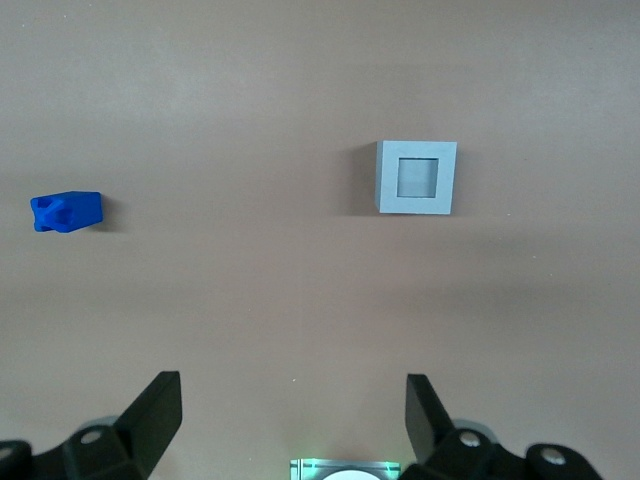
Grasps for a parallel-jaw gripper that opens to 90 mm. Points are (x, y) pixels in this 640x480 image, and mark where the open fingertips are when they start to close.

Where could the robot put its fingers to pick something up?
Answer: [[58, 179], [68, 243]]

